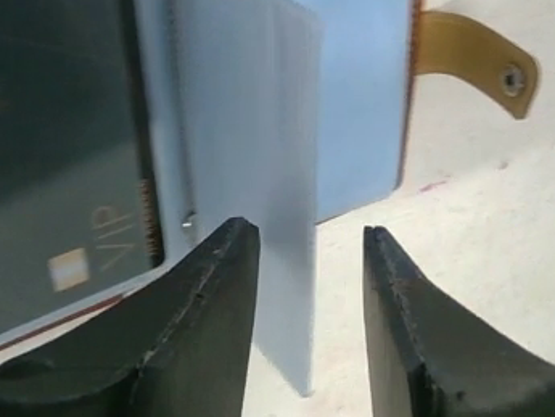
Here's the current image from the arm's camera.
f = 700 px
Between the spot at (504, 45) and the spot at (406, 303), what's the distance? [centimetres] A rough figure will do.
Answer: 13
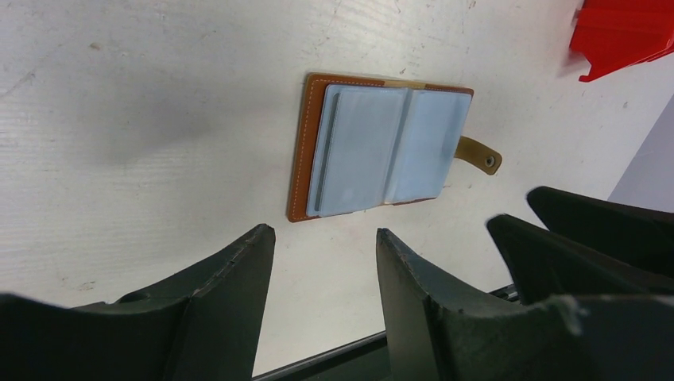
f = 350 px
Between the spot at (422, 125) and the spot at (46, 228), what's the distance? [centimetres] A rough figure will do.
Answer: 24
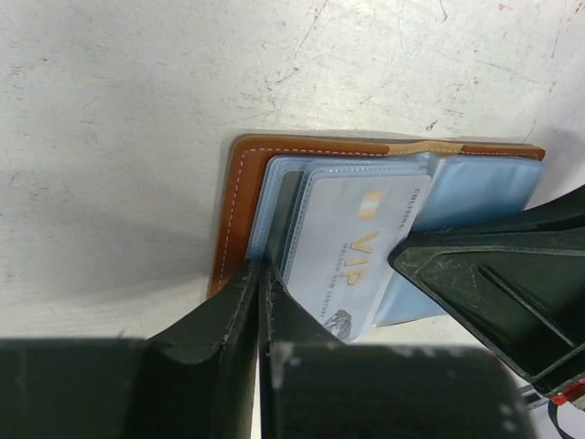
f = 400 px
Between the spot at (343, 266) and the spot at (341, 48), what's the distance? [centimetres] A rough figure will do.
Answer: 8
